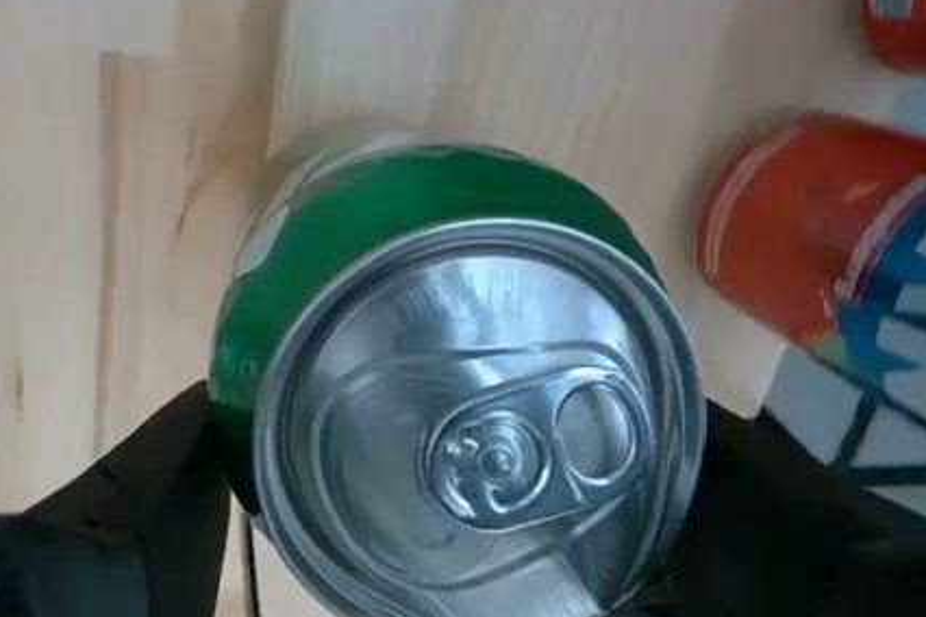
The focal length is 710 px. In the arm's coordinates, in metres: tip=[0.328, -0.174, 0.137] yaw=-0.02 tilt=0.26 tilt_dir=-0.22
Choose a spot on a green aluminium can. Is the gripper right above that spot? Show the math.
Green aluminium can: pixel (455, 374)
Where the gripper would land: (443, 417)
Error right in the image: about -0.007 m
Error up in the image: about 0.020 m
Image right, in the arm's axes = (cos(yaw), sin(yaw)) = (cos(-0.02), sin(-0.02)) = (1.000, -0.020)
Image up, in the arm's axes = (-sin(yaw), cos(yaw)) = (0.020, 1.000)
Move = error right * image right + error up * image up = -0.007 * (1.000, -0.020) + 0.020 * (0.020, 1.000) = (-0.007, 0.020) m
Goal = tip + move = (0.328, -0.174) + (-0.007, 0.020) = (0.321, -0.154) m
Distance to move = sqrt((-0.007)^2 + 0.020^2) = 0.021 m
Lined up (within 0.02 m)? 0.021 >= 0.02, so no
